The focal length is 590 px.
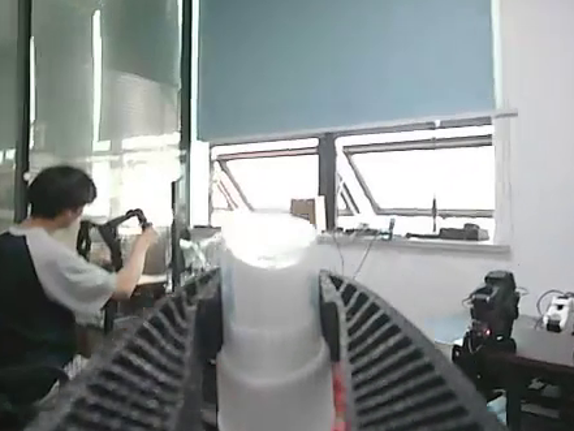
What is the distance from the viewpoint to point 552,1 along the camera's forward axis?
71.93 inches

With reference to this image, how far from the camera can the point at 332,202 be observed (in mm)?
2520

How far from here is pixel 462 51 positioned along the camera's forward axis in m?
2.02

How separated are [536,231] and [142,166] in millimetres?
1823

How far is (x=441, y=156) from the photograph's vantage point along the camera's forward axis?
2.20 m

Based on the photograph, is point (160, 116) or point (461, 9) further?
point (160, 116)

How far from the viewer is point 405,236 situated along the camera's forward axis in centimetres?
230.6

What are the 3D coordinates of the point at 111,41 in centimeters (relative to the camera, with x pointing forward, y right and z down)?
(273.8, -82.1, -81.5)

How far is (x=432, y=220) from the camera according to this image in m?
2.23

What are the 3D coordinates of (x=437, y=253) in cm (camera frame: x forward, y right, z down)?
(220.7, 56.5, 14.1)

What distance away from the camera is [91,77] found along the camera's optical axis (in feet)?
8.85

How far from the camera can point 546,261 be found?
6.225 feet

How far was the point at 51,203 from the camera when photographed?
184.6 cm

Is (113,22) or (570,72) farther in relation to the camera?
(113,22)

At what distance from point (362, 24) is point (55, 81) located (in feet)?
4.47

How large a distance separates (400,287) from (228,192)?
103.7 centimetres

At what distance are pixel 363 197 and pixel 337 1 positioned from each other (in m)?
0.81

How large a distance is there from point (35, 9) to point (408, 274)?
1917 mm

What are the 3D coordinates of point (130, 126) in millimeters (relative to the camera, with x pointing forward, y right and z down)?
(2834, -750, -426)

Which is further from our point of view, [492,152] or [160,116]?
[160,116]

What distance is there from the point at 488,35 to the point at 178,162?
164.4cm
